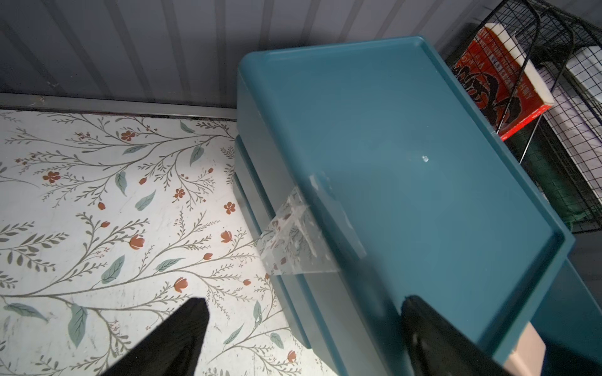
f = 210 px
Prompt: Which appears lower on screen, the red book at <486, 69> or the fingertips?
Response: the fingertips

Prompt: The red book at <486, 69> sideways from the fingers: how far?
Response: 27.5 centimetres right

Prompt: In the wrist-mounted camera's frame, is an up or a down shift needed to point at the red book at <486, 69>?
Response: up

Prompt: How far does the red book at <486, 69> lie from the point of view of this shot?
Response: 31.1 centimetres

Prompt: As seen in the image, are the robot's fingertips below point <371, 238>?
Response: yes

